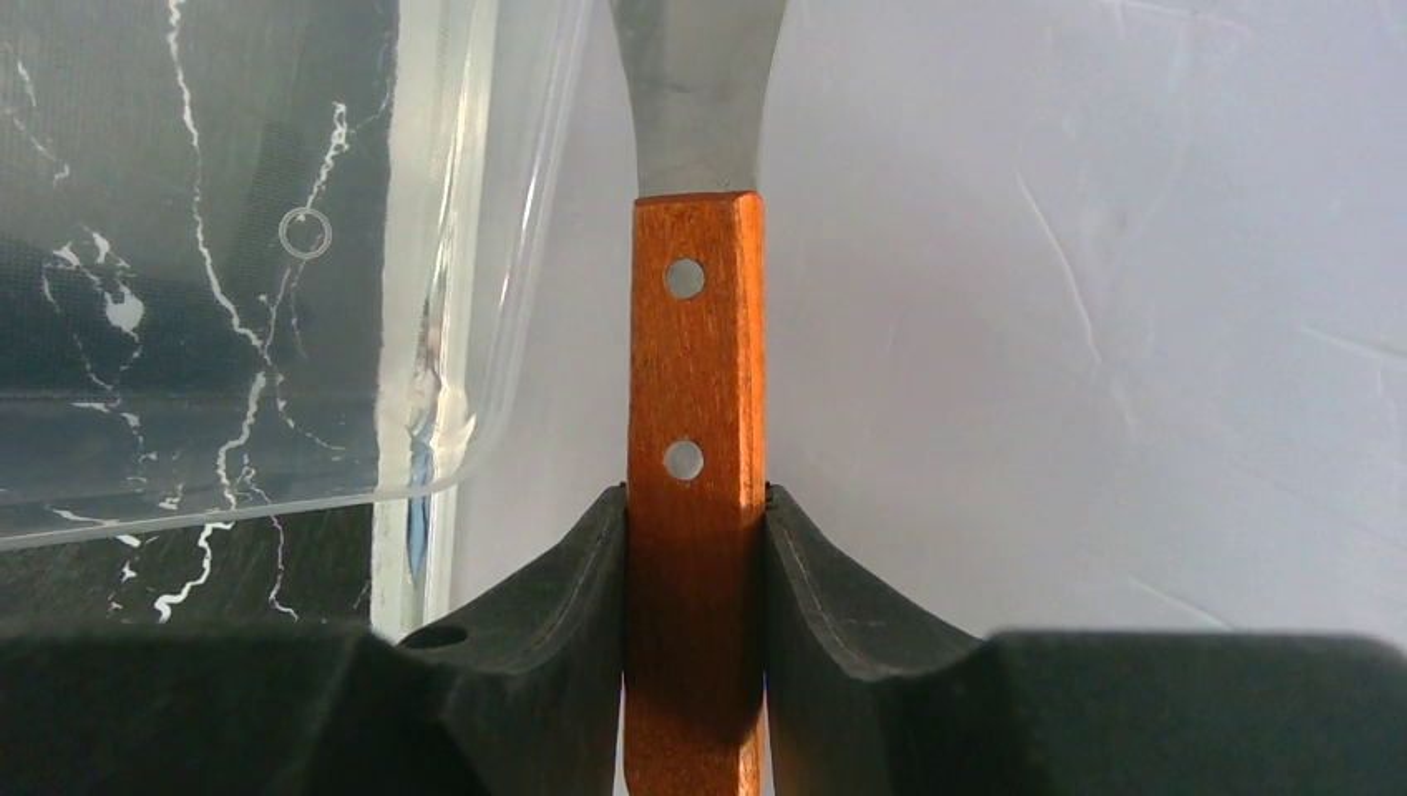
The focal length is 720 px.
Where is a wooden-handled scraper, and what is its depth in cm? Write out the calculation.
Position in the image: (697, 332)
Opposite edges: (629, 398), (765, 398)
Size in pixels = 765 - 629 = 136 px
Real size ≈ 2.3 cm
Depth = focal length × real size / size in pixels = 720 × 2.3 / 136 = 12.2 cm
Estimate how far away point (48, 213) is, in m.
0.12
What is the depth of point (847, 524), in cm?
17.0
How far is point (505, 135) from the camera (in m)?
0.19
